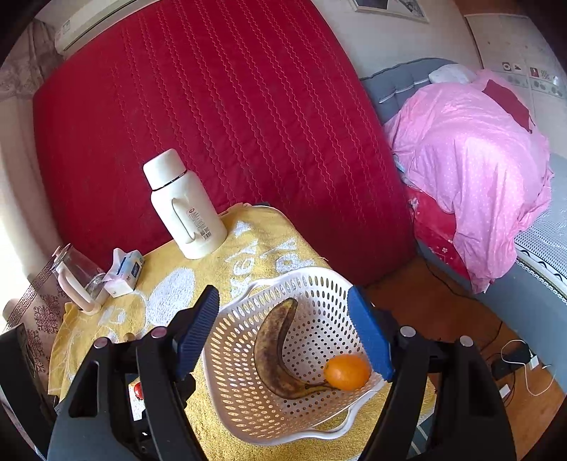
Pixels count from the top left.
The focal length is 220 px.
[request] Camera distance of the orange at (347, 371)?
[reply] 0.162m
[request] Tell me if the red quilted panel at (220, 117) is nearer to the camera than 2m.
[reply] yes
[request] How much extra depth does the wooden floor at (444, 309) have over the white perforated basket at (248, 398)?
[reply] 0.600m
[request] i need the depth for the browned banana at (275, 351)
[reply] 0.210m
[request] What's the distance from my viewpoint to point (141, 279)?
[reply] 0.475m
